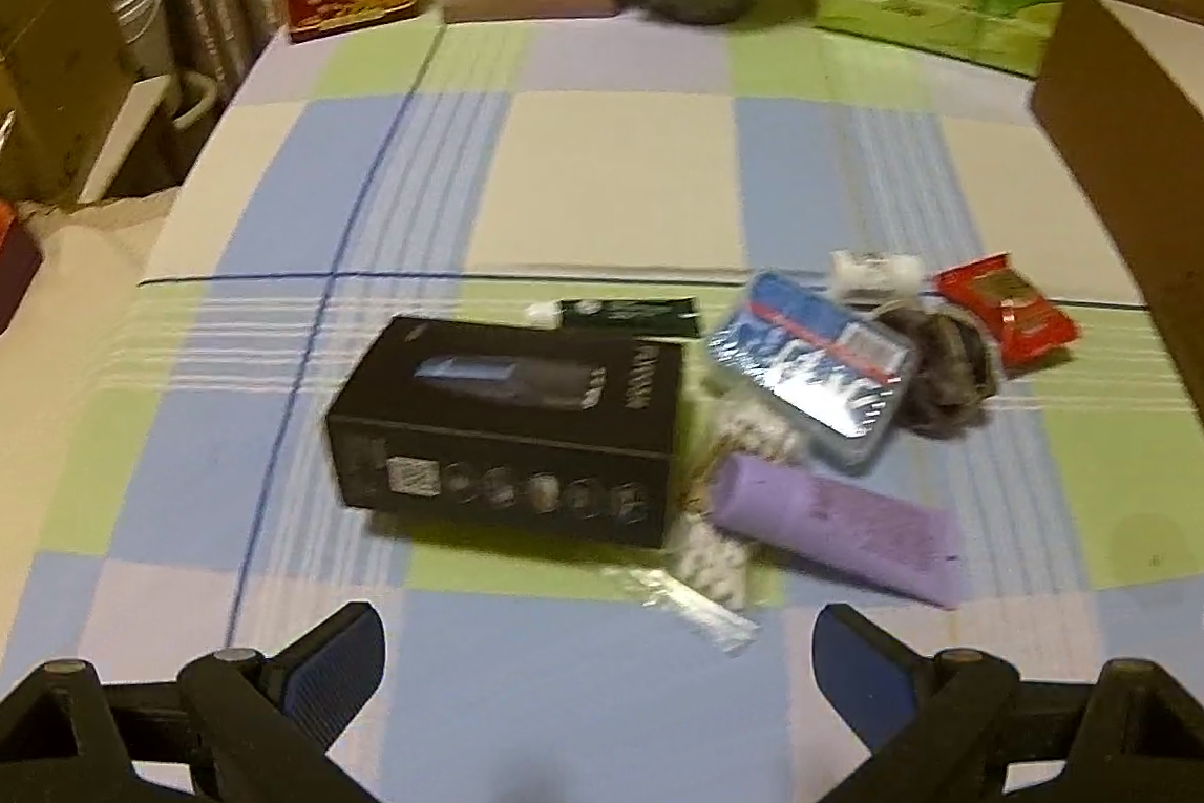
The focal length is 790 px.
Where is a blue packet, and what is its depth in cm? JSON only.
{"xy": [810, 364], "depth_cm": 32.2}
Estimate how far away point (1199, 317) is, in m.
0.339
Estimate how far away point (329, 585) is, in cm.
30.1
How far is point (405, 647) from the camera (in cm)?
28.6
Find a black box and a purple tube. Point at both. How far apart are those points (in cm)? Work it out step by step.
Black box: pixel (511, 438), depth ≈ 26.5 cm
Purple tube: pixel (837, 527), depth ≈ 28.0 cm
Difference across the image ≈ 12.3 cm
Depth difference = 28.0 − 26.5 = 1.5 cm
Straight-line distance = √(difference across the image² + depth difference²) = √(12.3² + 1.5²) = 12.4 cm
